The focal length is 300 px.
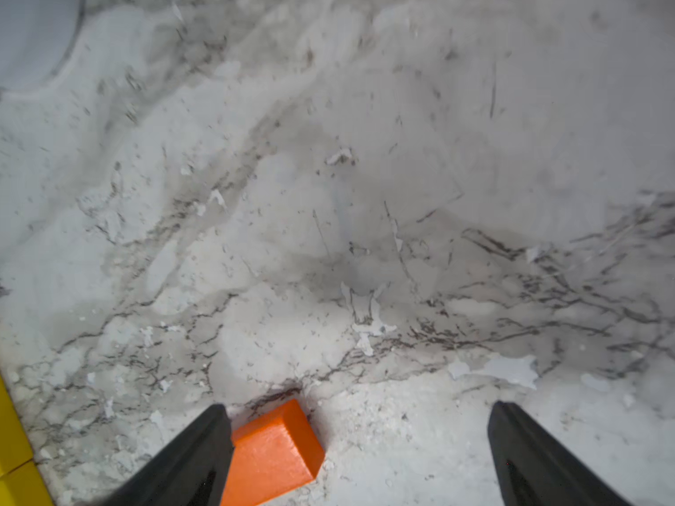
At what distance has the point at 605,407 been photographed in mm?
105

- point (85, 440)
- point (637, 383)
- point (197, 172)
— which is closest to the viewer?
point (637, 383)

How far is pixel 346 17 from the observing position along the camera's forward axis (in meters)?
0.119

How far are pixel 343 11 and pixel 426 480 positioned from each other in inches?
7.29

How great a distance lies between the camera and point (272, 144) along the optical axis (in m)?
0.132

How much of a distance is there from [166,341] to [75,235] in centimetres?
7.4

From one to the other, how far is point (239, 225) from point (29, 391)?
0.570 ft

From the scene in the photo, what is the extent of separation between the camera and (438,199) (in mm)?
115

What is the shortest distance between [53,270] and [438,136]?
0.214 metres

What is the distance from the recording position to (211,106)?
139 mm

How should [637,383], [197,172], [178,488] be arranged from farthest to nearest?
1. [197,172]
2. [637,383]
3. [178,488]

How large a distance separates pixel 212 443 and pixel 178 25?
0.528ft

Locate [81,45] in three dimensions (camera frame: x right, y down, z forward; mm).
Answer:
(-127, -96, 156)

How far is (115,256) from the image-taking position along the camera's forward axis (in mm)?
163

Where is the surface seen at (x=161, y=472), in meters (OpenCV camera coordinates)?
(-0.040, 0.047, 0.071)

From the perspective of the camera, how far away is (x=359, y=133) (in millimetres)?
121

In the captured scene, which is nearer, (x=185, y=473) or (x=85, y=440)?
(x=185, y=473)

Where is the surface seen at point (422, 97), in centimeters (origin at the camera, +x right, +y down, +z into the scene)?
(3.3, -5.6, 11.4)

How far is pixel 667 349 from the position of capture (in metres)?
0.098

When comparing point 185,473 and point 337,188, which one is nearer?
point 185,473

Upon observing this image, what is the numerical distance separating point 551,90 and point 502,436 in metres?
0.108

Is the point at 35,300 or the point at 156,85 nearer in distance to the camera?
the point at 156,85

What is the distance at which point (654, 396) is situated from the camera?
0.101m
